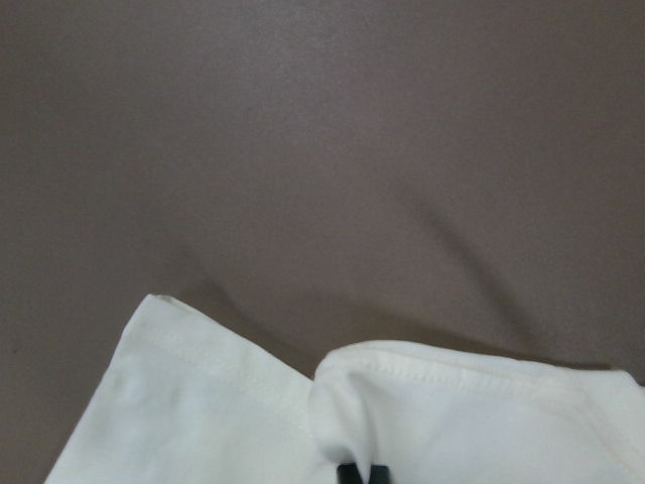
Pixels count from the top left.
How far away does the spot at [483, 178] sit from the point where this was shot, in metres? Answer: about 0.200 metres
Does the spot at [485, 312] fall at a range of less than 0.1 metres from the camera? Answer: no
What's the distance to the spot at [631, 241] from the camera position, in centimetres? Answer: about 19.6 centimetres
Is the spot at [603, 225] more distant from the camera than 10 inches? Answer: no
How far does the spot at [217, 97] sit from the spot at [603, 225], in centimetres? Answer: about 17.5 centimetres
